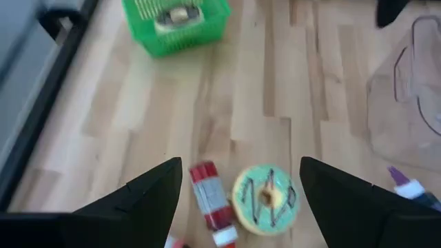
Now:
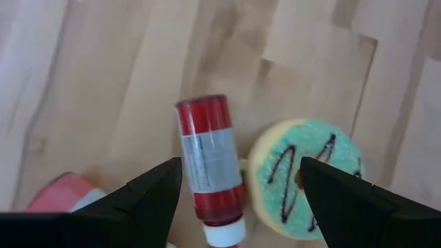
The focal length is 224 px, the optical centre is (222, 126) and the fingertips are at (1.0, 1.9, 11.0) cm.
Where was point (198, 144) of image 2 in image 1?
[201, 186]
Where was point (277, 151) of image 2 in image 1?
[243, 183]
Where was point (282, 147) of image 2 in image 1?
[246, 181]
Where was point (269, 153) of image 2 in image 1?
[240, 185]
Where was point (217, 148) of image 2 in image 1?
[211, 187]
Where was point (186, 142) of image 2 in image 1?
[195, 186]
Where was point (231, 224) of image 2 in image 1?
[227, 229]
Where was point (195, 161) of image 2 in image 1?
[201, 196]
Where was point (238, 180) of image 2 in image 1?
[226, 204]
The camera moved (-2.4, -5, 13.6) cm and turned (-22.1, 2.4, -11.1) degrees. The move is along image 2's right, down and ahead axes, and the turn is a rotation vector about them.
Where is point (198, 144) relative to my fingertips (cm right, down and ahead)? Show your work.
In image 1: (201, 186)
Lens distortion: small
Without the rotation = (201, 186) rotated by (22.1, -2.4, 11.1) degrees = (189, 93)
Parallax in y = 93 - 144 = -51 px
Pixels from centre = 93 - 126 = -33 px
Depth = (focal length · move down - pixels from centre · move ahead) / parallax = (224 · (-5) - (-33) · 13.6) / (-51) = (-1120 - (-448.8)) / (-51) = -671.2 / (-51) = 13.2 cm
Right of the camera = (x - centre x) · depth / focal length = (198 - 222) · 13.2 / 224 = -1.4 cm
Down from the camera = (y - centre y) · depth / focal length = (144 - 126) · 13.2 / 224 = 1.1 cm
Offset = (right, down, depth) - fingertips = (-1.4, 1.1, 13.2) - (1.0, 1.9, 11.0) = (-2.4, -0.8, 2.2) cm
Between the fingers? no
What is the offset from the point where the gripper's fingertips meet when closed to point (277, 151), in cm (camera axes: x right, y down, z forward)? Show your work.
In image 1: (243, 183)
Lens distortion: small
Without the rotation = (243, 183) rotated by (22.1, -2.4, 11.1) degrees = (230, 98)
Parallax in y = 98 - 151 = -53 px
Pixels from centre = 98 - 126 = -28 px
Depth = (focal length · move down - pixels from centre · move ahead) / parallax = (224 · (-5) - (-28) · 13.6) / (-53) = (-1120 - (-380.8)) / (-53) = -739.2 / (-53) = 13.9 cm
Right of the camera = (x - centre x) · depth / focal length = (277 - 222) · 13.9 / 224 = 3.4 cm
Down from the camera = (y - centre y) · depth / focal length = (151 - 126) · 13.9 / 224 = 1.6 cm
Offset = (right, down, depth) - fingertips = (3.4, 1.6, 13.9) - (1.0, 1.9, 11.0) = (2.4, -0.3, 2.9) cm
Between the fingers? no
